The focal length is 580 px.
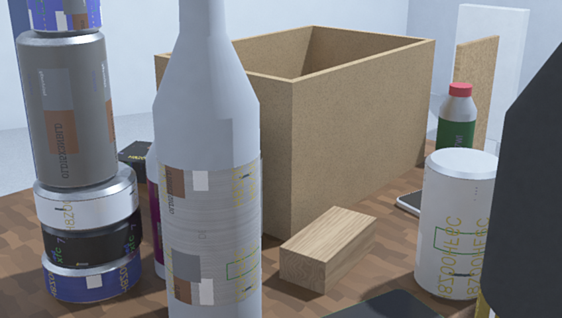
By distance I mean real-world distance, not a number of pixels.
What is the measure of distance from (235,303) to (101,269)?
131mm

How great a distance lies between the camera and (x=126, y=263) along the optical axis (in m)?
0.51

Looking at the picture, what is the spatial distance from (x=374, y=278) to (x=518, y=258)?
0.33 m

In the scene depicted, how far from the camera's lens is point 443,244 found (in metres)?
0.49

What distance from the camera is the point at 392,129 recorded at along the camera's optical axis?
0.72 meters

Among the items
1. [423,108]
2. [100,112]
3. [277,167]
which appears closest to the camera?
[100,112]

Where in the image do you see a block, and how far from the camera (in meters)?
(327,249), 0.527 meters

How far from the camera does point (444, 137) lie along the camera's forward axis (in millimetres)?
796

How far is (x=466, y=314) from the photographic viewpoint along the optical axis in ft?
1.62

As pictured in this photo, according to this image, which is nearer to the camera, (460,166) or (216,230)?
(216,230)

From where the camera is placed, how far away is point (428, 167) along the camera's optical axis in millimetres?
490

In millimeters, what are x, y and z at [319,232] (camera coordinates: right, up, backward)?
(36, -70, -557)

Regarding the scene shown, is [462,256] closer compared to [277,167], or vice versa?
[462,256]

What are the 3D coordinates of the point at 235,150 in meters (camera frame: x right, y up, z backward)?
(-0.031, 0.006, -0.398)

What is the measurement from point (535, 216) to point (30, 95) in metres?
0.38

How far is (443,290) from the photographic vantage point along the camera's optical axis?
507 mm

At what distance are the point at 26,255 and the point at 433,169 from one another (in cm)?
40.1

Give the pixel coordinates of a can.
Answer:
(454, 222)

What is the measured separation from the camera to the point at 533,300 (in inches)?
8.69
